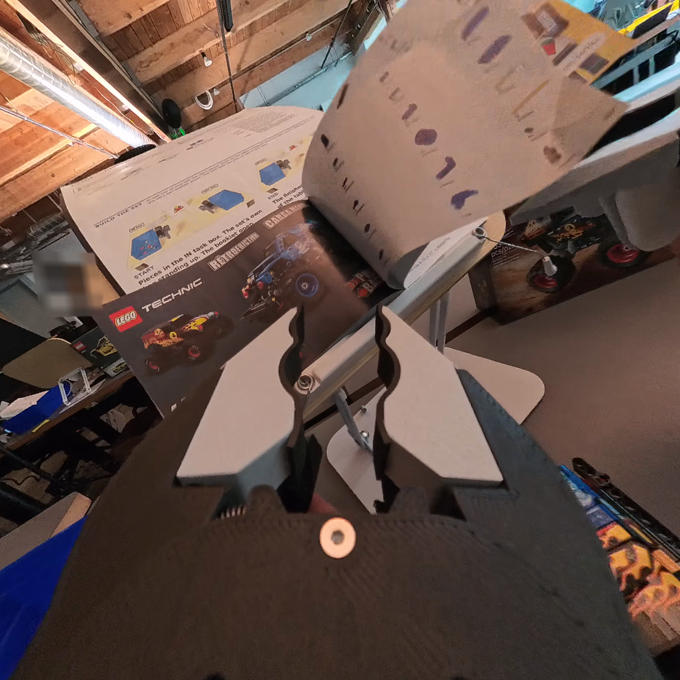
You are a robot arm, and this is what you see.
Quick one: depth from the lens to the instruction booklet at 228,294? 21.0 centimetres
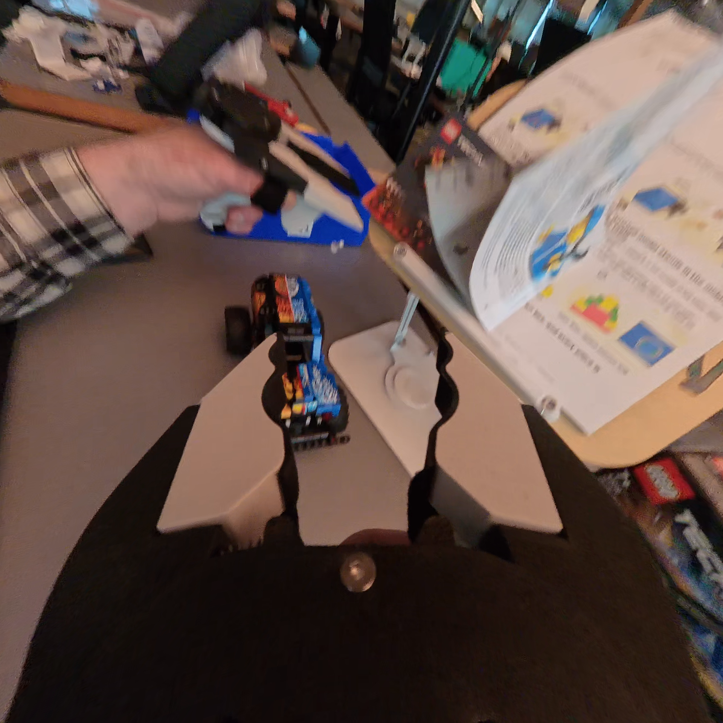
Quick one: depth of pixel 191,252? 43.7 centimetres
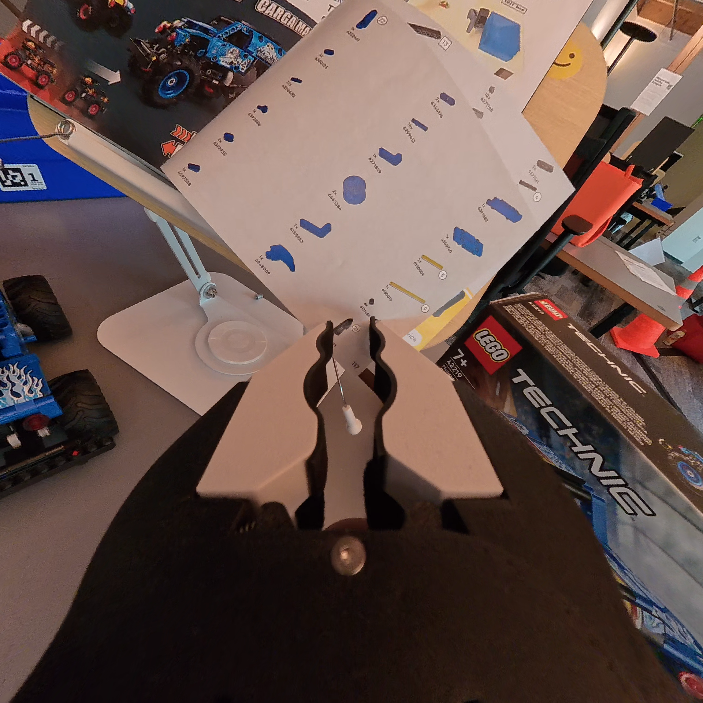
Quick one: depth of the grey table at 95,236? 37.0 centimetres
